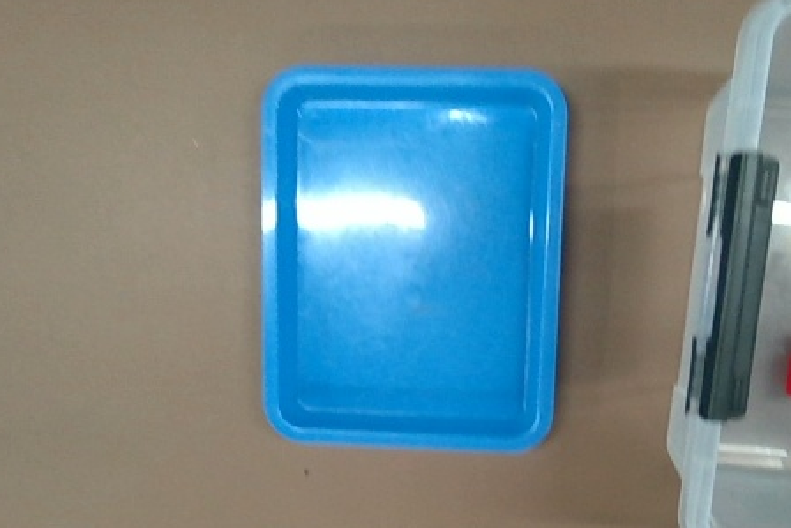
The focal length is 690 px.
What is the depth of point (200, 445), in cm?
66.6
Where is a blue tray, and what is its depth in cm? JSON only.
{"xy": [414, 181], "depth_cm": 62.0}
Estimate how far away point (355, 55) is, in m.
0.608
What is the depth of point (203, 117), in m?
0.622
